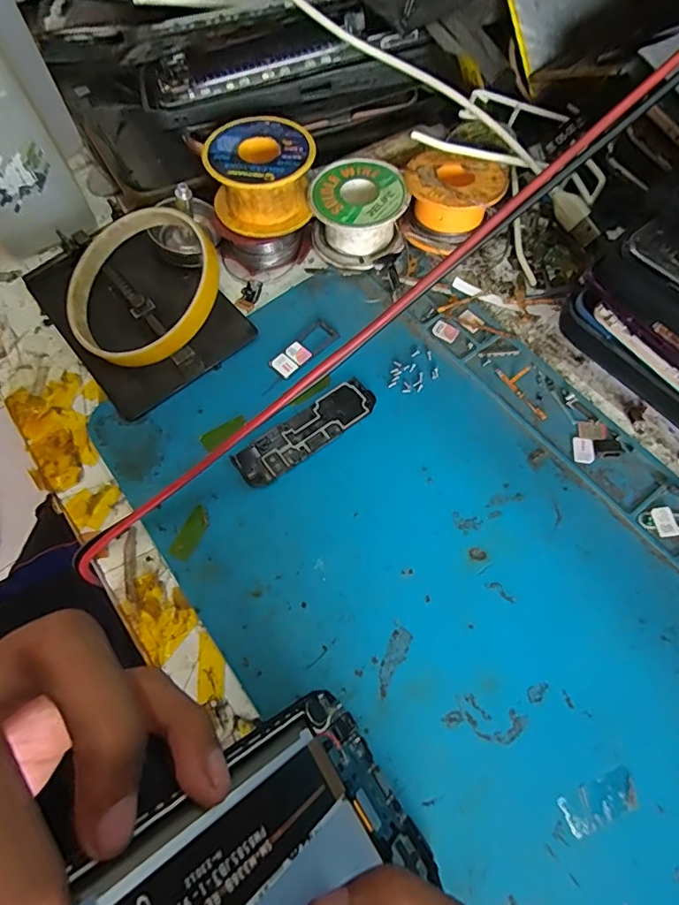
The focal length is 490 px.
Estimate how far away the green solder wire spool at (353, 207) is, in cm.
27.1
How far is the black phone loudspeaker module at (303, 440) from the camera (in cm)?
23.1
